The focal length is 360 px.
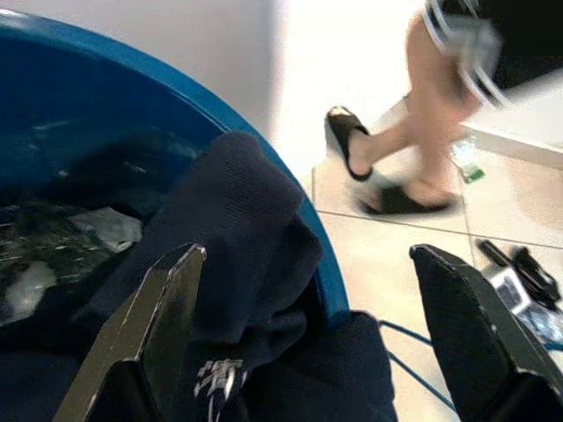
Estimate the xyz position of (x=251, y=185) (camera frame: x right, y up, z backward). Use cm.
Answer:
(-1.3, 1.0, -13.9)

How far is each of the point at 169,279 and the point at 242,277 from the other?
0.176ft

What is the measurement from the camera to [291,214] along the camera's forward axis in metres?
0.144

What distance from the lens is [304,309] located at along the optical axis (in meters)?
0.170

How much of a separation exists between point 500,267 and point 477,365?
3.894 feet

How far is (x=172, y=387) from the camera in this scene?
84 mm

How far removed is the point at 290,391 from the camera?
14.2 centimetres

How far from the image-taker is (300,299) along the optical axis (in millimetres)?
176

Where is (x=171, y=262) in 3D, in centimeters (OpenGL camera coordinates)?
(-2.9, -1.4, -9.2)

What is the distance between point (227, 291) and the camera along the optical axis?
13.5cm

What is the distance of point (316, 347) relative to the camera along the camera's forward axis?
0.494 feet

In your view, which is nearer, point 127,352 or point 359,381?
point 127,352

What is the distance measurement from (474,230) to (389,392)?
1.119 metres

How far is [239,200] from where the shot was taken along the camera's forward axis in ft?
0.456

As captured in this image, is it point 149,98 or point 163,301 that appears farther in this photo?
point 149,98

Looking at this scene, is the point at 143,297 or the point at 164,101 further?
the point at 164,101

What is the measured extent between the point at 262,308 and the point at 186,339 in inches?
2.32
